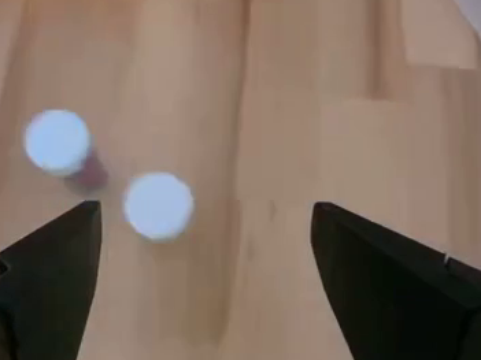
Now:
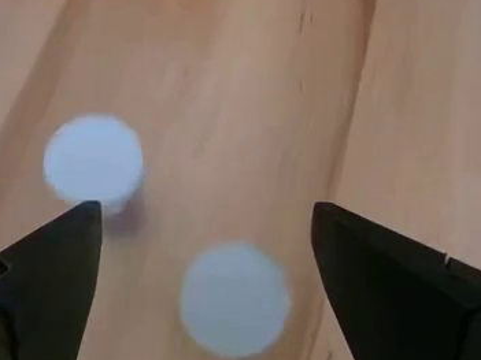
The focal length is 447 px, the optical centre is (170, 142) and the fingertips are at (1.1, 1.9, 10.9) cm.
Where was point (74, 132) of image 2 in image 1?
[42, 123]
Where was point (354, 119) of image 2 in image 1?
[246, 77]
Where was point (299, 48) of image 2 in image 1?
[198, 31]
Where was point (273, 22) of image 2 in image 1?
[176, 15]
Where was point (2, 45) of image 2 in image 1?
out of view
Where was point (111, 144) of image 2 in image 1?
[67, 127]
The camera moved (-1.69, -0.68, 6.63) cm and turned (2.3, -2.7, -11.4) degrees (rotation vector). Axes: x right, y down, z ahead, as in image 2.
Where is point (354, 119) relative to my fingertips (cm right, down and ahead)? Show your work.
Match in image 1: (246, 77)
Lens distortion: small
Without the rotation = (246, 77) rotated by (-2.3, 2.7, 11.4) degrees = (277, 113)
Parallax in x = 277 - 354 = -77 px
Pixels from centre = 277 - 170 = 107 px
Depth = (focal length · move right - pixels from centre · move ahead) / parallax = (447 · (-1.69) - 107 · 6.63) / (-77) = (-755.43 - 709.41) / (-77) = -1464.84 / (-77) = 19.0 cm
Right of the camera = (x - centre x) · depth / focal length = (354 - 170) · 19.0 / 447 = 7.8 cm
Down from the camera = (y - centre y) · depth / focal length = (119 - 142) · 19.0 / 447 = -1.0 cm
Offset = (right, down, depth) - fingertips = (7.8, -1.0, 19.0) - (1.1, 1.9, 10.9) = (6.7, -2.9, 8.1) cm
Between the fingers? no
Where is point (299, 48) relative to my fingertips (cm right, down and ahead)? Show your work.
Match in image 1: (198, 31)
Lens distortion: small
Without the rotation = (198, 31) rotated by (-2.3, 2.7, 11.4) degrees = (238, 59)
Parallax in x = 238 - 299 = -61 px
Pixels from centre = 238 - 170 = 68 px
Depth = (focal length · move right - pixels from centre · move ahead) / parallax = (447 · (-1.69) - 68 · 6.63) / (-61) = (-755.43 - 450.84) / (-61) = -1206.27 / (-61) = 19.8 cm
Right of the camera = (x - centre x) · depth / focal length = (299 - 170) · 19.8 / 447 = 5.7 cm
Down from the camera = (y - centre y) · depth / focal length = (48 - 142) · 19.8 / 447 = -4.2 cm
Offset = (right, down, depth) - fingertips = (5.7, -4.2, 19.8) - (1.1, 1.9, 10.9) = (4.6, -6.1, 8.9) cm
Between the fingers? no
